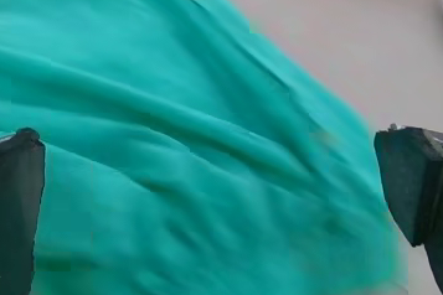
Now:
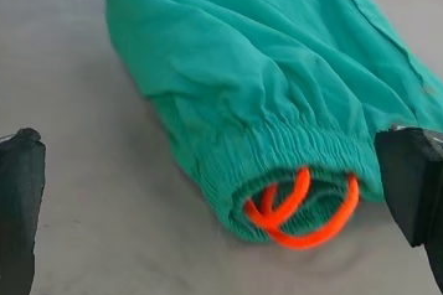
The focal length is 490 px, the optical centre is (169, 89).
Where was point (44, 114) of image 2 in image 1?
out of view
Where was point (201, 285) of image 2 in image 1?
out of view
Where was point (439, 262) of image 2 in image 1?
on the gripper
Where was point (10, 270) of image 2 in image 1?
on the gripper
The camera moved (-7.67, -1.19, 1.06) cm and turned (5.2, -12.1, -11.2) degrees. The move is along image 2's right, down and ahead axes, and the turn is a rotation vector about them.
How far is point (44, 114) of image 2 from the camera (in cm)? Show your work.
In image 1: out of view, so can't triangulate
Depth ≈ 25.6 cm
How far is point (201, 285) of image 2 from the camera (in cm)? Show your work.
In image 1: out of view, so can't triangulate
Depth ≈ 19.3 cm
